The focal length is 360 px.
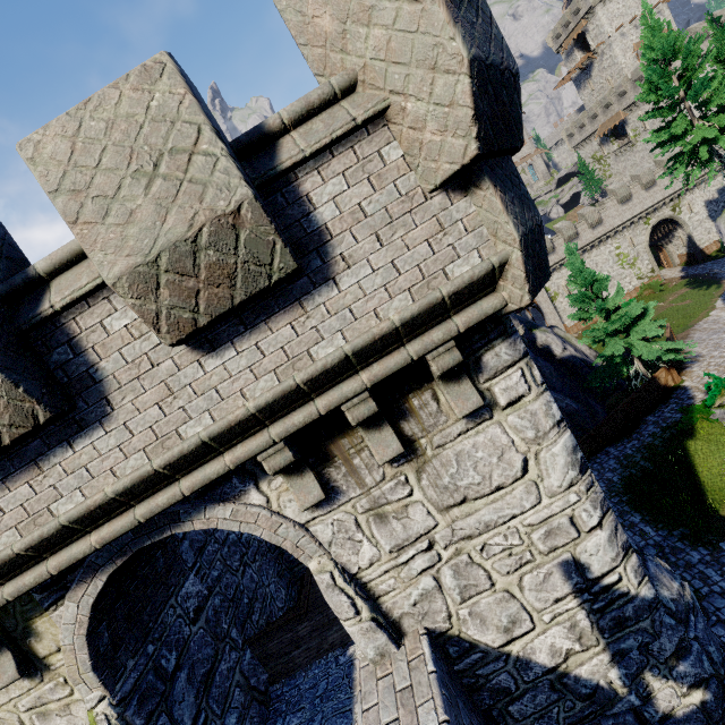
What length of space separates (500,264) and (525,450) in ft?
7.11

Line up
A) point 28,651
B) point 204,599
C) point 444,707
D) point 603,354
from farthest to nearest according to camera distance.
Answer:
1. point 603,354
2. point 204,599
3. point 28,651
4. point 444,707

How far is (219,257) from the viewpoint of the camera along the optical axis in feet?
9.66

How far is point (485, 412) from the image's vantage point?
4.11 m

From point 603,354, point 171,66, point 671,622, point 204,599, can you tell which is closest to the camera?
point 171,66

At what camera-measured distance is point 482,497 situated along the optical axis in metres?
4.23

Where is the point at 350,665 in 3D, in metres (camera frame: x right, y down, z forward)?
(-0.21, 5.24, 6.27)

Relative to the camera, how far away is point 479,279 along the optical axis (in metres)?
3.42

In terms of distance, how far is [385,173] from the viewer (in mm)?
3295

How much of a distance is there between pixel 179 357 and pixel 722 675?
302 inches

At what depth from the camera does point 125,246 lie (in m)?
2.80

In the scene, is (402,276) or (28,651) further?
(28,651)

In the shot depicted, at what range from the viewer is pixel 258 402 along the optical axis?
3.44 m

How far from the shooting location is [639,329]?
21391mm

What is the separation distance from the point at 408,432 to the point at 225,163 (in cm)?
308

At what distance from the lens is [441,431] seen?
162 inches

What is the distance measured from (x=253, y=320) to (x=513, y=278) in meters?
2.50

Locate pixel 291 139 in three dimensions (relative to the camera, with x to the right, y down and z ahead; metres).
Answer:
(-0.63, -1.99, 3.24)

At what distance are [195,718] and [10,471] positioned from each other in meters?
4.36

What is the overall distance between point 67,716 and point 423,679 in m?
4.31

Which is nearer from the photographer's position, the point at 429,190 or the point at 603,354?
the point at 429,190

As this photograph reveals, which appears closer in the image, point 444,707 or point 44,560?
point 444,707

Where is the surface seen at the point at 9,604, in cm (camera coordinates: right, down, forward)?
(-403, 276, 414)
